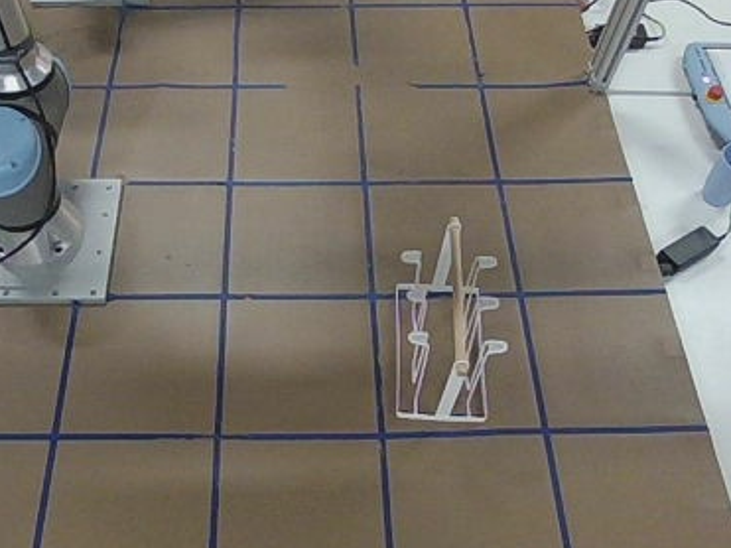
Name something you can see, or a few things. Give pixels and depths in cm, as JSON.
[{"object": "white wire cup rack", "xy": [440, 324], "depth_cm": 114.6}, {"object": "black power adapter", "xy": [670, 259], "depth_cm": 127.2}, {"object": "aluminium frame post", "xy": [631, 28], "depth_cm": 127.6}]
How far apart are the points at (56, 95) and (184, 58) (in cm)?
42.0
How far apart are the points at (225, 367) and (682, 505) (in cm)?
67.8
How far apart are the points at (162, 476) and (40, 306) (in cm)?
36.0
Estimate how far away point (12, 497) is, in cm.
102.2
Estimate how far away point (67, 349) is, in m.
1.14
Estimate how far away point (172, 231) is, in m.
1.25
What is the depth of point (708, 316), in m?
1.25
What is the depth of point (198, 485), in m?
1.03
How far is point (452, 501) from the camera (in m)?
1.01
